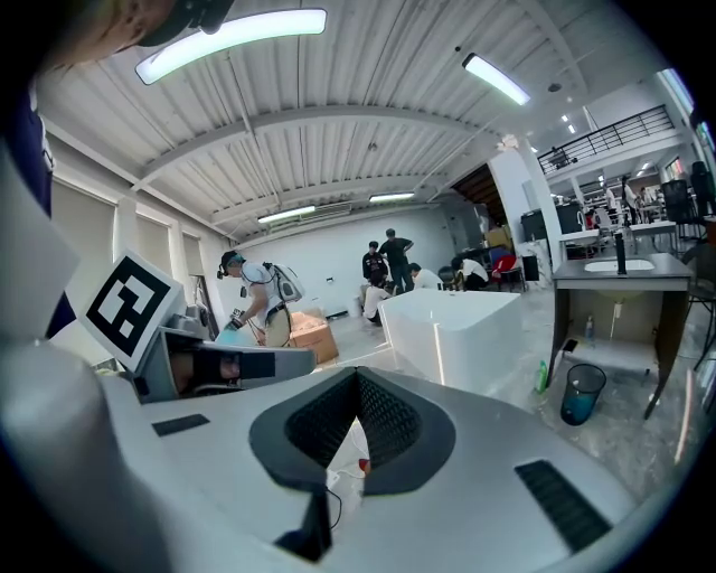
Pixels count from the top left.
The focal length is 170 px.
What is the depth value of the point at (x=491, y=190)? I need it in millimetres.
It's about 3395 millimetres away.
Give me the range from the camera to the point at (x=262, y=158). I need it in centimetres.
Somewhere near 168.4 centimetres.
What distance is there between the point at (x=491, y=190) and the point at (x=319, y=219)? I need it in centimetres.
Estimated: 463.7 centimetres.
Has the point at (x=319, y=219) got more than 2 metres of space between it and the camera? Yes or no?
Yes
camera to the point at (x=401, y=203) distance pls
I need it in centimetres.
469.8 centimetres from the camera.
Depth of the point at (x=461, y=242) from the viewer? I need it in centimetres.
Roughly 496.0 centimetres from the viewpoint.
